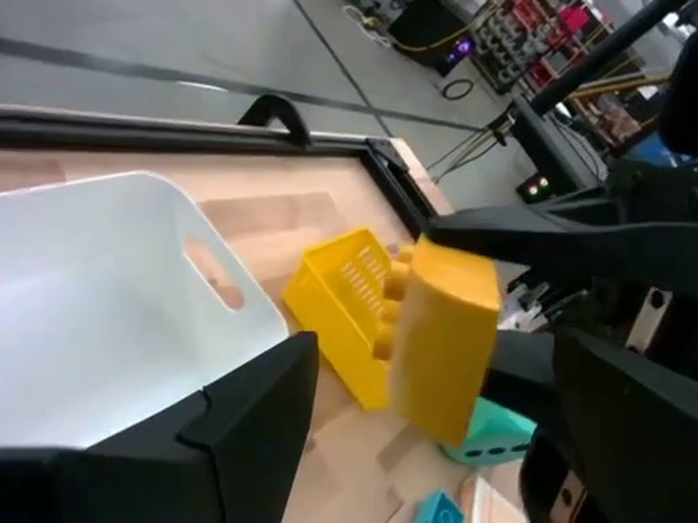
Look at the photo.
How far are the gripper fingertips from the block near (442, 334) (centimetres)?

2.2 cm

